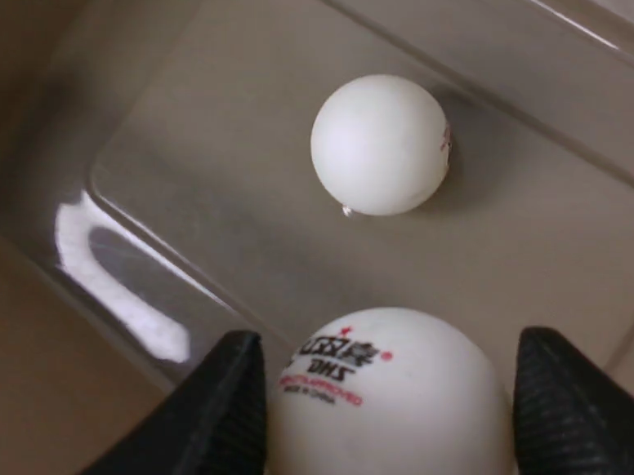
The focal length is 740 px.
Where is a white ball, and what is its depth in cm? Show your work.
Pixel: (378, 129)
Edge pixels: (380, 75), (380, 215)
Size in pixels = 215 − 75 = 140 px
Physical size ≈ 4.0 cm
Depth = focal length × physical size ÷ size in pixels = 740 × 4.0 ÷ 140 = 21.1 cm
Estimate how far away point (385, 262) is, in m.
0.233
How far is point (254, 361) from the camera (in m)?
0.107
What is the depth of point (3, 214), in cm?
26.6
